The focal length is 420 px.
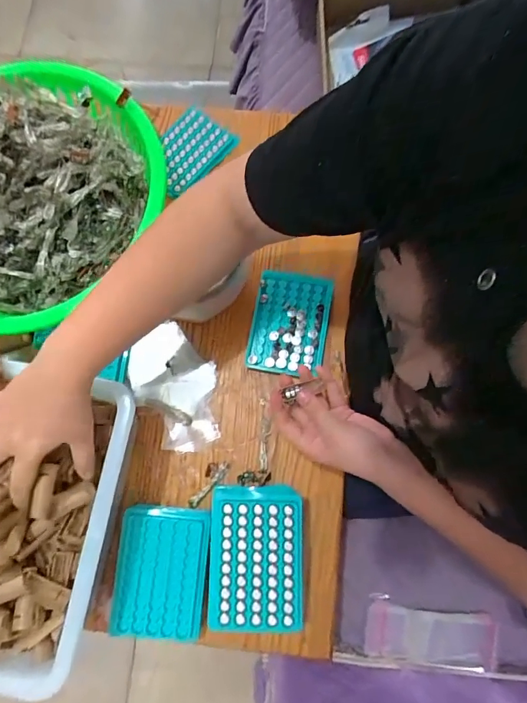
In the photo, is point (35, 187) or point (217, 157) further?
point (217, 157)

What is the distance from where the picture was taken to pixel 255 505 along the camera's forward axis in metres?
0.438

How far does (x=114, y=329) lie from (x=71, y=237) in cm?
19.5

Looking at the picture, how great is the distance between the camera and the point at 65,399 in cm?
37.2

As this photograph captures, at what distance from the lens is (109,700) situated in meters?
0.960

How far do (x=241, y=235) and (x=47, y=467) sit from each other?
11.42 inches

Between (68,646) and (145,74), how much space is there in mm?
1415

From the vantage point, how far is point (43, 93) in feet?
1.592

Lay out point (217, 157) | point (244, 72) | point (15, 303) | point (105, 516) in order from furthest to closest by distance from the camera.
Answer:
1. point (244, 72)
2. point (217, 157)
3. point (15, 303)
4. point (105, 516)

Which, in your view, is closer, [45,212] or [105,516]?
[105,516]

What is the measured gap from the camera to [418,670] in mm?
538

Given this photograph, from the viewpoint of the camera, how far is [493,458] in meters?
0.305

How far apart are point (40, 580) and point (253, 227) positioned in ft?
1.262

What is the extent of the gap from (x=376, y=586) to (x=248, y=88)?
86.3cm

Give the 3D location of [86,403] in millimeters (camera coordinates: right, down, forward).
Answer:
(-163, 48, 387)

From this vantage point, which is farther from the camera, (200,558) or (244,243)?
(200,558)

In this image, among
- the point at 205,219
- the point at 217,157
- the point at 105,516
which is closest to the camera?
the point at 205,219

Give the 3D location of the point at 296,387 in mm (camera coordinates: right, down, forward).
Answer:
(35, 38, 450)

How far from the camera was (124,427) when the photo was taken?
1.433 feet

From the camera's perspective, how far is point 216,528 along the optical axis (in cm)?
43.6

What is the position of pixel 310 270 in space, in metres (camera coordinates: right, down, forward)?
(0.062, -0.107, 0.553)

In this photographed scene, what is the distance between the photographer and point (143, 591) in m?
0.458

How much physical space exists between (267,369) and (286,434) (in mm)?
104
